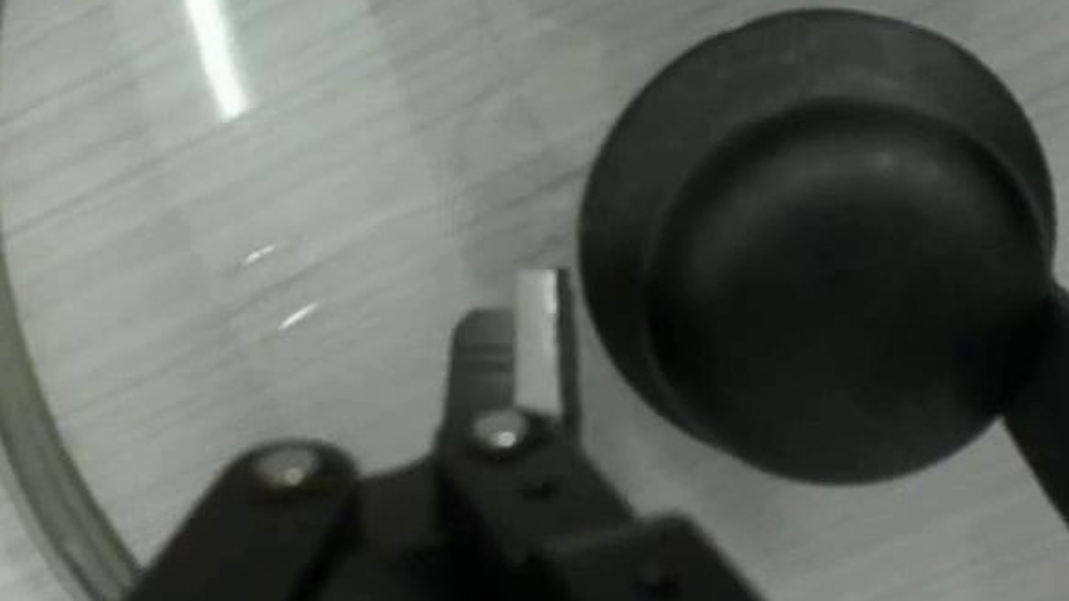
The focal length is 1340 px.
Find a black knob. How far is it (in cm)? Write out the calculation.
Pixel: (822, 189)
Edge pixels: (610, 135), (1034, 342)
Span in the image = sqrt((1034 - 610)^2 + (342 - 135)^2) = 472 px
Actual span: about 5.5 cm
Distance from the camera = focal length * actual span / span in the image = 1340 * 5.5 / 472 = 15.6 cm
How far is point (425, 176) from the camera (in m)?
0.209
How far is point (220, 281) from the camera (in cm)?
21.5
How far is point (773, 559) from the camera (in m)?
0.223
